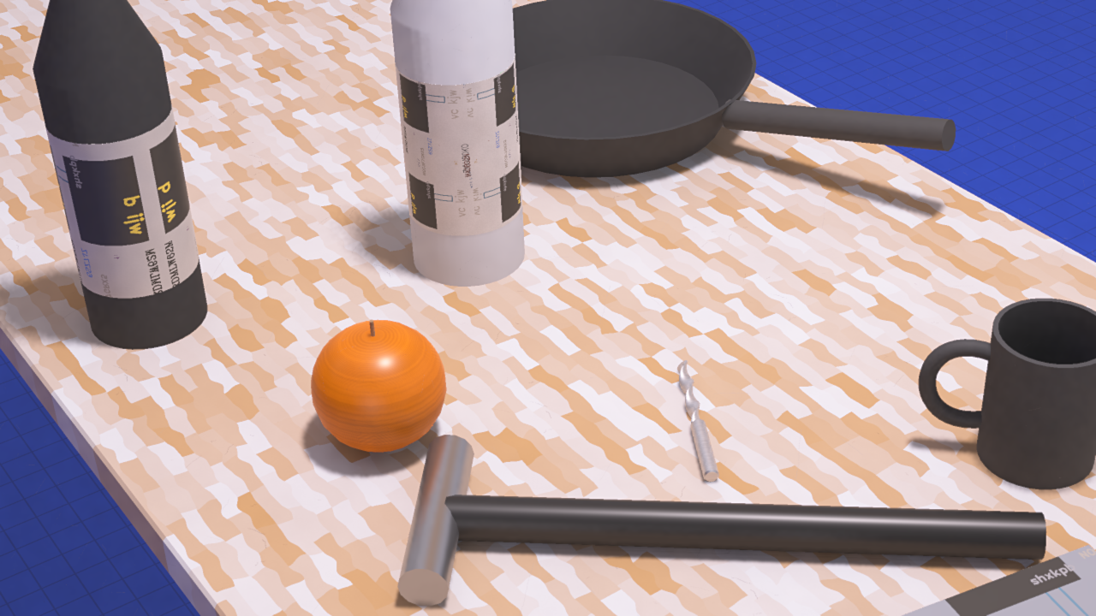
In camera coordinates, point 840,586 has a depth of 91.8 centimetres.
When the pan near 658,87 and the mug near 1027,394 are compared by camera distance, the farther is the pan.
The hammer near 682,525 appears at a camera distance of 93.0 centimetres.
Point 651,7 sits 141.3 centimetres from the camera.
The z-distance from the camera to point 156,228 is 107.4 centimetres.
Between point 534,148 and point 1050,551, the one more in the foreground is point 1050,551.
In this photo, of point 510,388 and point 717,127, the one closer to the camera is point 510,388.
